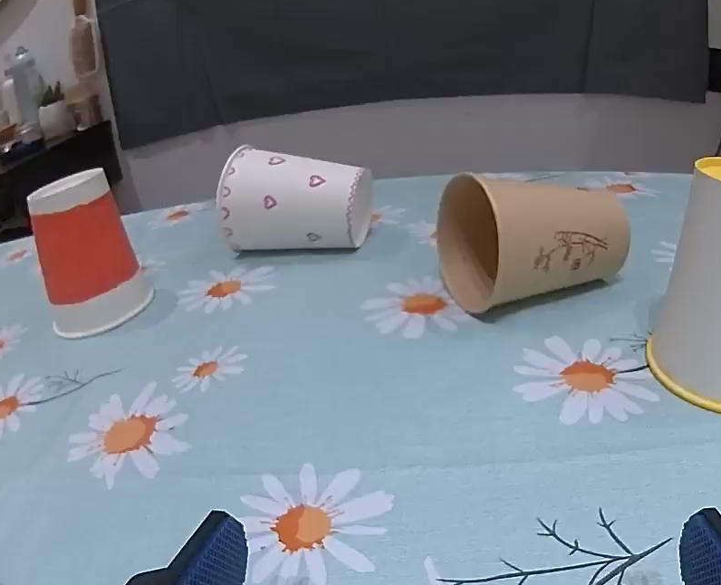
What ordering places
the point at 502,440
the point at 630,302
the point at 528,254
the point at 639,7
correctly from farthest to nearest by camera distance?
the point at 639,7 > the point at 630,302 > the point at 528,254 > the point at 502,440

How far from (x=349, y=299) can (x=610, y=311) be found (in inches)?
5.55

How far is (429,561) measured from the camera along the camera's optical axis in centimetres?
15.2

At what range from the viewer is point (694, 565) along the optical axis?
8.9 centimetres

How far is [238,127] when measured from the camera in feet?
3.386

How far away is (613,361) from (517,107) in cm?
82.4

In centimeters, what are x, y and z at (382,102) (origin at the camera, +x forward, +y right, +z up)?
(97.7, 3.1, 34.6)

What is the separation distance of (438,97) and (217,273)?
71.1cm

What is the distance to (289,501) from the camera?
18.3cm

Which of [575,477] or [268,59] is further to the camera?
[268,59]

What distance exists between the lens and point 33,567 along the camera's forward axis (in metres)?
0.165

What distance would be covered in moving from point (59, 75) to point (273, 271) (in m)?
0.991

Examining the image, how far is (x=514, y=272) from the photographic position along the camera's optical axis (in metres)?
0.248

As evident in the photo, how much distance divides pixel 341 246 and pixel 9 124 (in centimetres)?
107.6

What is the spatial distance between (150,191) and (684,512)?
115.5cm

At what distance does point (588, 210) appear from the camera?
262mm

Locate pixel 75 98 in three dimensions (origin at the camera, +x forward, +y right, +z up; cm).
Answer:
(100.1, -60.0, 41.1)

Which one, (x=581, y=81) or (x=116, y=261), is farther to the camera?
(x=581, y=81)

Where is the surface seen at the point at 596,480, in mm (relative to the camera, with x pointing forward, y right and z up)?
(169, 79, -63)

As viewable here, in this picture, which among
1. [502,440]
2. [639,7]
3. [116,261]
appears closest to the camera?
[502,440]

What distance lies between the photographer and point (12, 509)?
0.194 m

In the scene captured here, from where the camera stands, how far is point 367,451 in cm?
20.0

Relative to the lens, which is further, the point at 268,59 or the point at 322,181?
the point at 268,59
